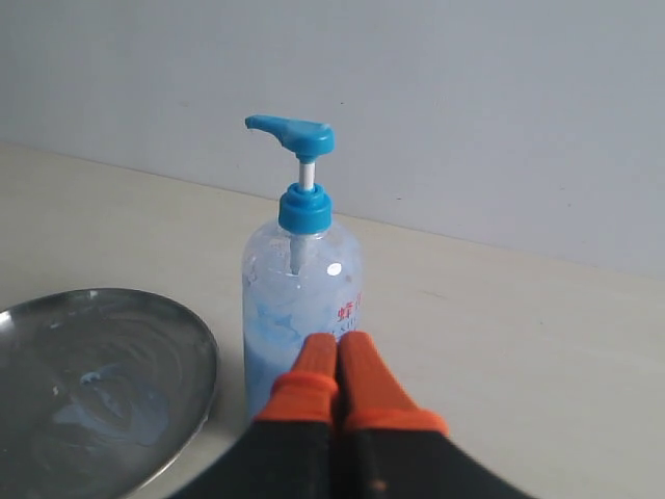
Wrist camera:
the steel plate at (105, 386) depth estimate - 46.1 cm.
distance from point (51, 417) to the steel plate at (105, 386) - 4.7 cm.
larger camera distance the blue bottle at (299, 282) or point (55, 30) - Point (55, 30).
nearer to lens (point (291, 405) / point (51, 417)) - Point (291, 405).
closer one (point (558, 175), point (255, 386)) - Point (255, 386).
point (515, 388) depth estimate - 49.1 cm.
